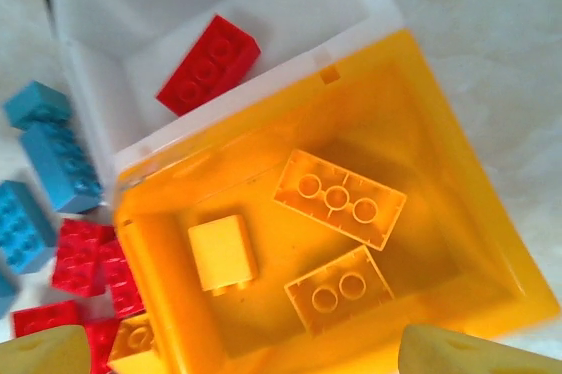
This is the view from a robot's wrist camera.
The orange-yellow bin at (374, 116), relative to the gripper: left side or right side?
right

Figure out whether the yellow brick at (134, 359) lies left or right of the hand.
left

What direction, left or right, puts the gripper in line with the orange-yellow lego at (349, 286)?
right

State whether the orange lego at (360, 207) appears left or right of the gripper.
right

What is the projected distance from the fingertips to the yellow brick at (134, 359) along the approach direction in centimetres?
approximately 9.7 cm

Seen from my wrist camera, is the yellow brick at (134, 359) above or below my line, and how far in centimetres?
down 11.3 cm

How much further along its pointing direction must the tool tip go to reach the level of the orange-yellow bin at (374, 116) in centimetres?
approximately 14.4 cm

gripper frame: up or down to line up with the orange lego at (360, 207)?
down

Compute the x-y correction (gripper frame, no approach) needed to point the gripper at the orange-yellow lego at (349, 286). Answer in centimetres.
right 5.6 cm, down 5.9 cm

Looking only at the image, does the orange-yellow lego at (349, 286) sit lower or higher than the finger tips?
higher

